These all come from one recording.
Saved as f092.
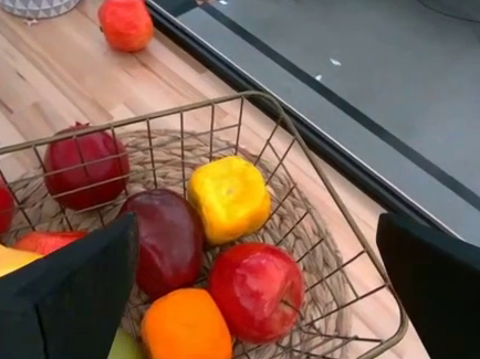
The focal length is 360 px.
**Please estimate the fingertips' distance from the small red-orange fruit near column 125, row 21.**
43.8 cm

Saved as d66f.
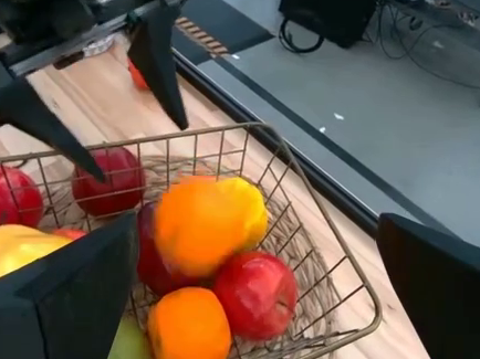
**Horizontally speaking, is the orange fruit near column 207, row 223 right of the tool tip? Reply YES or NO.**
NO

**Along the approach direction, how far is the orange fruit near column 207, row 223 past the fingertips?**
19.3 cm

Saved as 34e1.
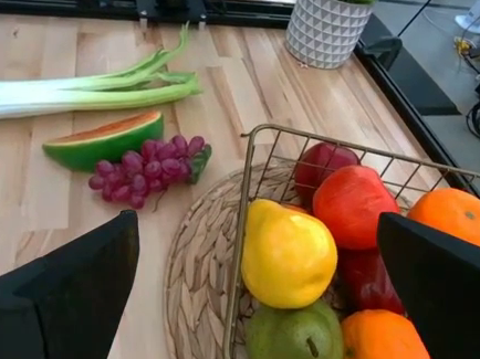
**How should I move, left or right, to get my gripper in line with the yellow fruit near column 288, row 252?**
right

